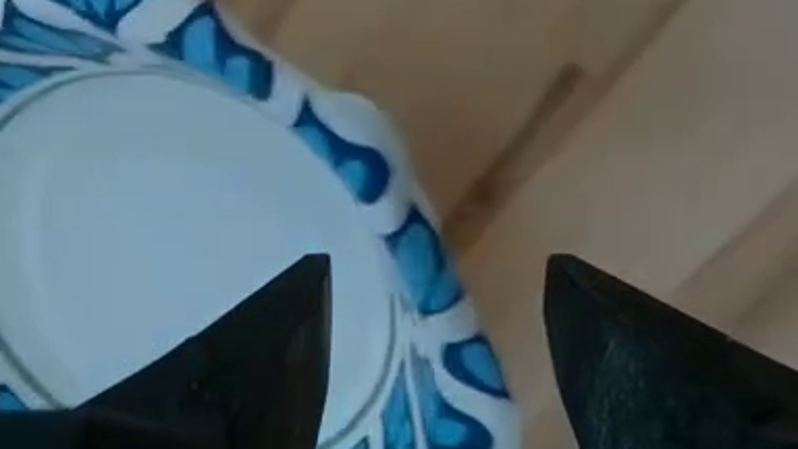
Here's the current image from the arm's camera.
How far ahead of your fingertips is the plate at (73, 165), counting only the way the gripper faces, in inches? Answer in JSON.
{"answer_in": 3.0}
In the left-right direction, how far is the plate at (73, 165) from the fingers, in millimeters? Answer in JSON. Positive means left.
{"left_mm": 97}
